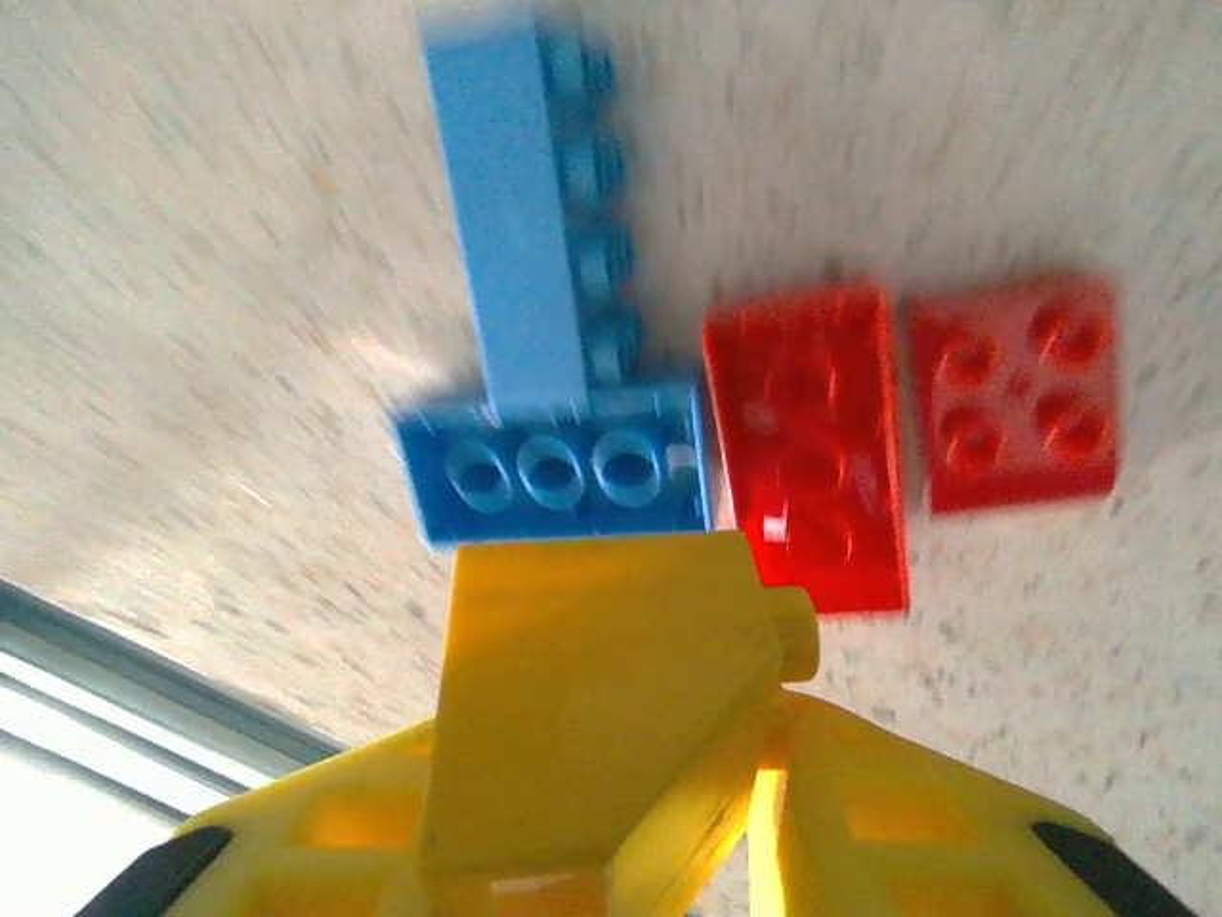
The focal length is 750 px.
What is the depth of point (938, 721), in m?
0.182
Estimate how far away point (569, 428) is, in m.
0.148
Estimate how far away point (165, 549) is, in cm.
21.6
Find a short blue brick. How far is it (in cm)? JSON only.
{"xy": [613, 467], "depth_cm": 14.9}
